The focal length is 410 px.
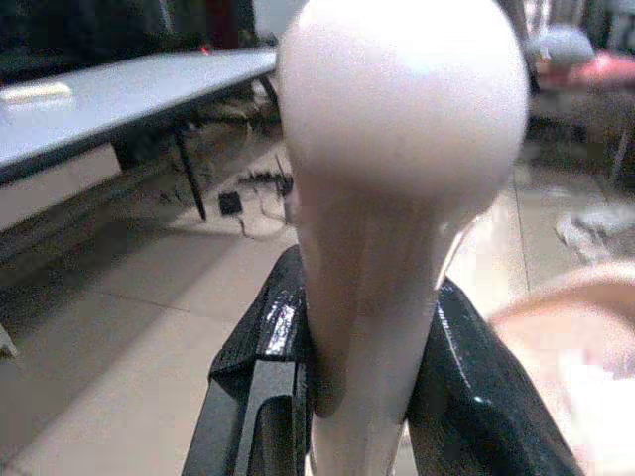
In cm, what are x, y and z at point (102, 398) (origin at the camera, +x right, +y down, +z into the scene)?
(-49.7, 36.5, 92.3)

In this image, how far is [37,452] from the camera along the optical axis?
2.724ft

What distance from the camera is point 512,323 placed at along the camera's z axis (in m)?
0.582

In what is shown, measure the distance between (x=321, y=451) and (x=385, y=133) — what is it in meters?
0.065

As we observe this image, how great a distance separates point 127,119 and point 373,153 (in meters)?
0.663

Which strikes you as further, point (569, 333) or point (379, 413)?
point (569, 333)

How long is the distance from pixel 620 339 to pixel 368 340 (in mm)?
594

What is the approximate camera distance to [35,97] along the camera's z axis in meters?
0.834

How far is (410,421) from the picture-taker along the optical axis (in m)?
0.083

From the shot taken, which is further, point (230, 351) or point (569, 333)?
point (569, 333)

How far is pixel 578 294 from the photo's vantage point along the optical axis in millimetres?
536

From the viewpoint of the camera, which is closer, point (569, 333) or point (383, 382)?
point (383, 382)

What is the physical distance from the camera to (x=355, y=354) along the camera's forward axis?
0.062 meters

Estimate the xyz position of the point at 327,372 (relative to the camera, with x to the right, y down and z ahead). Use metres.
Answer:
(0.001, 0.022, 0.067)

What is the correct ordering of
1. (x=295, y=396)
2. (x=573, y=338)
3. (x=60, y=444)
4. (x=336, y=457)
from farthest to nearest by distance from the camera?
(x=60, y=444), (x=573, y=338), (x=336, y=457), (x=295, y=396)

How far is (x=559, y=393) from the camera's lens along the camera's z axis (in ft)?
1.686

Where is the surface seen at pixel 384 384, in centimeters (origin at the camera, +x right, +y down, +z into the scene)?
(1.0, 2.3, 6.5)

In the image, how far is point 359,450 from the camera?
0.080 m

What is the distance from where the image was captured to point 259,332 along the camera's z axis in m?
0.064

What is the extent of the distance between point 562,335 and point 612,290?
0.089 m

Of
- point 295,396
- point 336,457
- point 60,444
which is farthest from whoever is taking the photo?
point 60,444

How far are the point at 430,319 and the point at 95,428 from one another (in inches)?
39.98

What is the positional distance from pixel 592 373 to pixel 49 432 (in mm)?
1018
